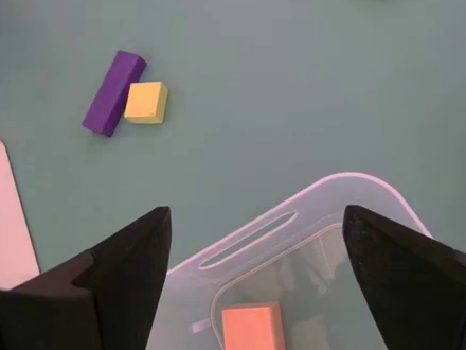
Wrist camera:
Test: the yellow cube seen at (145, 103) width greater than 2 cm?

Yep

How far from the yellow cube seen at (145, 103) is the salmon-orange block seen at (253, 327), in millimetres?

It's about 186 mm.

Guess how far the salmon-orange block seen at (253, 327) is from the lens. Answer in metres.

The camera is 0.191 m from the salmon-orange block seen at (253, 327).

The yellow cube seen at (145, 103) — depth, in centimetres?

28.3 cm.

